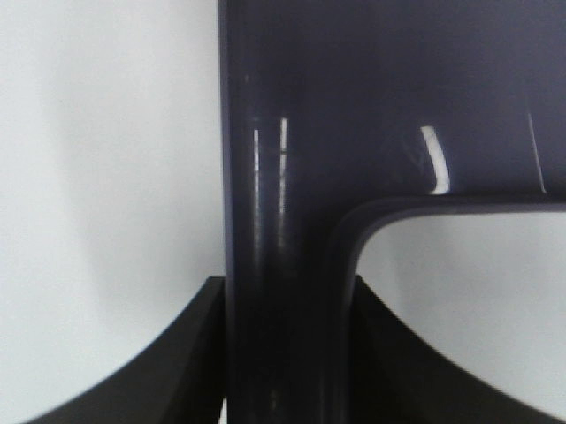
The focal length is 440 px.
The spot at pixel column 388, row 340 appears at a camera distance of 0.084 m.
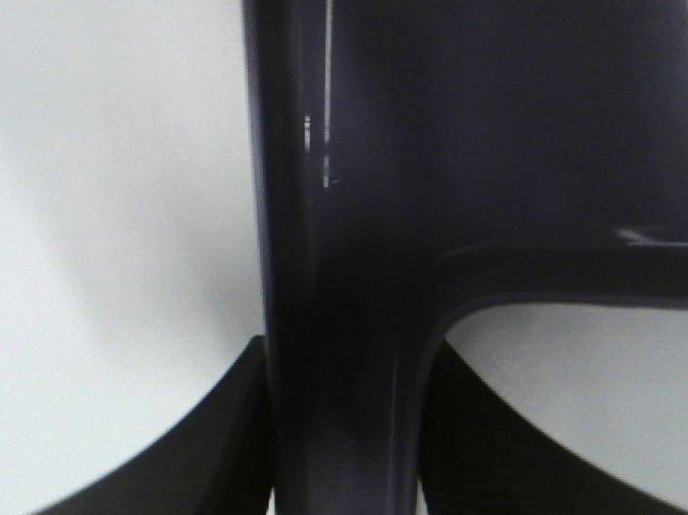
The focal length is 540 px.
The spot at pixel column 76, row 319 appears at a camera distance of 0.149 m.
